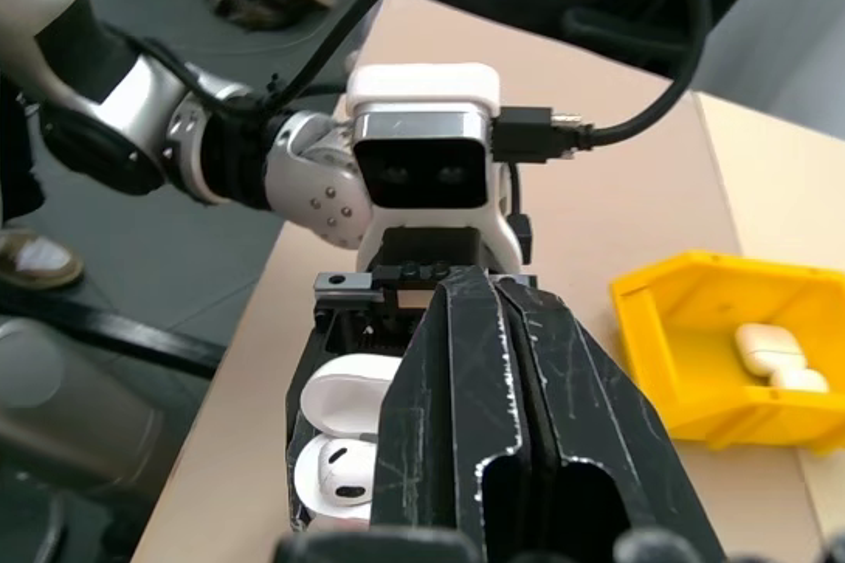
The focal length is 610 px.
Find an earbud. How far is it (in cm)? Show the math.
Location: (344, 469)
Opposite edges: (343, 506), (348, 439)
Apparent size = √((348 - 343)² + (506 - 439)²) = 67 px
Real size ≈ 1.6 cm
Distance = focal length · real size / apparent size = 610 · 1.6 / 67 = 14.6 cm
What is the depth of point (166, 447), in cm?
51.4
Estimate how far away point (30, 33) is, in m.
0.26
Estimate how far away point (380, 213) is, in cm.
21.1
